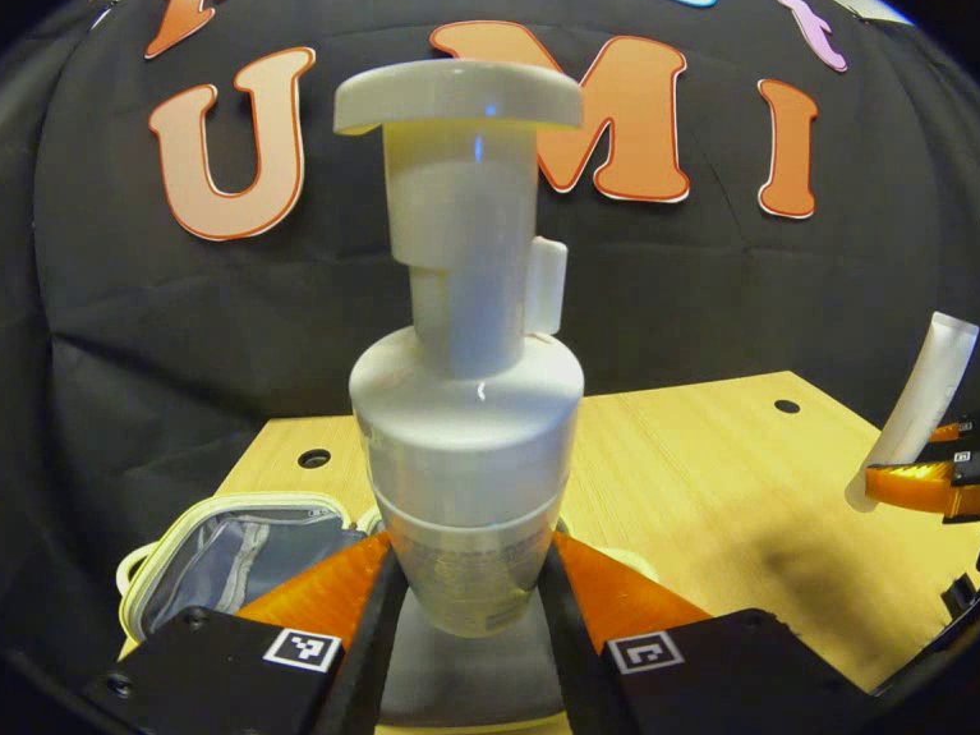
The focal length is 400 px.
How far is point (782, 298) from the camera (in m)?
0.624
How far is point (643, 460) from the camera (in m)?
0.558
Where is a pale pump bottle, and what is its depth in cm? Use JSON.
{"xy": [467, 381], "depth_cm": 7.9}
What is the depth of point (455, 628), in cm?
12.5
